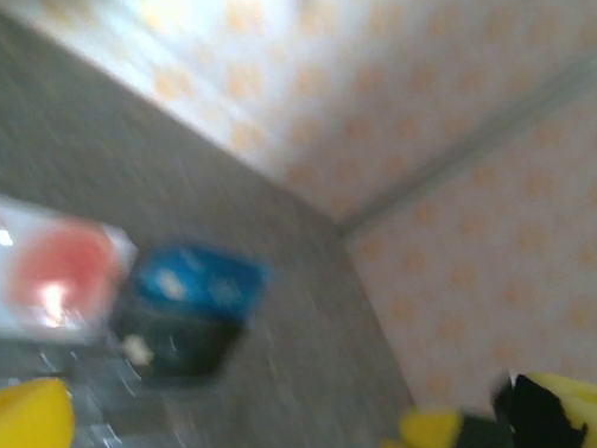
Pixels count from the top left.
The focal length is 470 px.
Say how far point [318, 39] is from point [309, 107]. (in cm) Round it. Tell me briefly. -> Close to 11cm.
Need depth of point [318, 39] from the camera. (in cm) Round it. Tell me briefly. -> 60cm, roughly.
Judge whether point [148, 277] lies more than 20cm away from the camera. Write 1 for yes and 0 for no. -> 1
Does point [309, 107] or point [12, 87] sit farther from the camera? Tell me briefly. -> point [309, 107]
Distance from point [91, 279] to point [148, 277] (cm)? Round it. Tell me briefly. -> Looks like 3cm.
